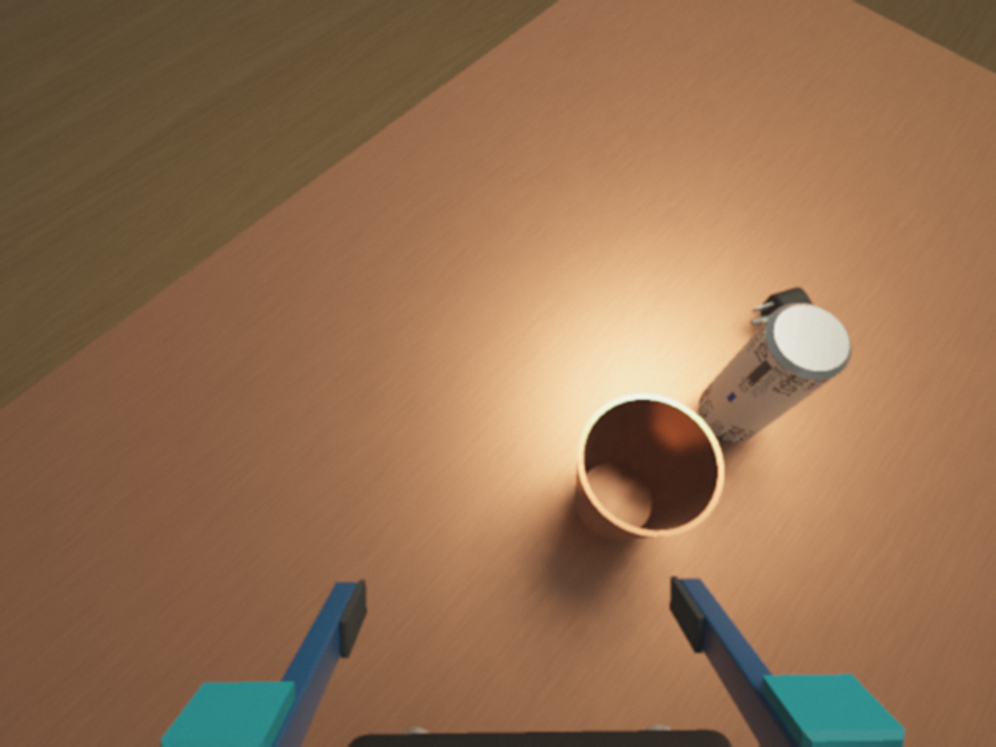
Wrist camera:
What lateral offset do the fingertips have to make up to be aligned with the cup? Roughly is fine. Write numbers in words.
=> One hundred ten millimetres to the right.
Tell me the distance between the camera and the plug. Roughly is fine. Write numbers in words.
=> Four hundred eighty-four millimetres.
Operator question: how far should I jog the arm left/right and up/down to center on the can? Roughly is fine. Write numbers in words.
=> One hundred sixty-eight millimetres to the right, thirty-one millimetres up.
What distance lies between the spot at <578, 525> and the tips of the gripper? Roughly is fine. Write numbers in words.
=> Three hundred five millimetres.
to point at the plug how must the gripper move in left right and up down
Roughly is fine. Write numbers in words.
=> Two hundred thirty-two millimetres to the right, seventy-four millimetres up.
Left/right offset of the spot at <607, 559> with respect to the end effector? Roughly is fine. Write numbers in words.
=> Seventy-eight millimetres to the right.
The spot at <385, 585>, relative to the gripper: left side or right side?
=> Left.
